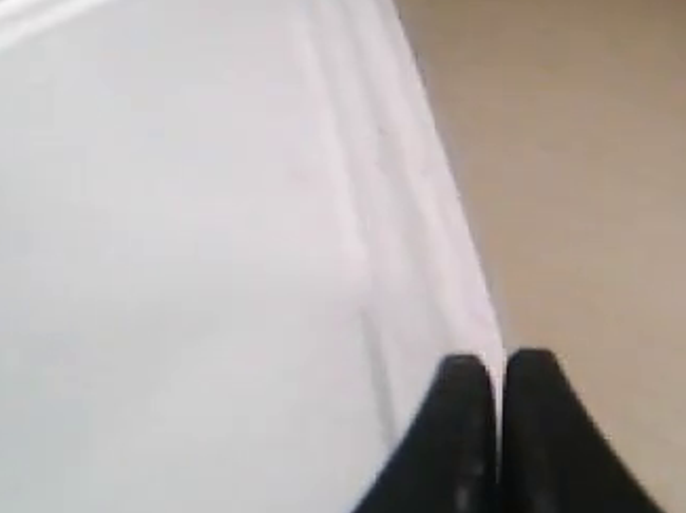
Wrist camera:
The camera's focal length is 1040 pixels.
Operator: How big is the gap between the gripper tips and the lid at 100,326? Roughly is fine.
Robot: 13 cm.
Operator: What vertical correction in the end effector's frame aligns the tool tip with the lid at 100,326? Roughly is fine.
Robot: 4 cm down.
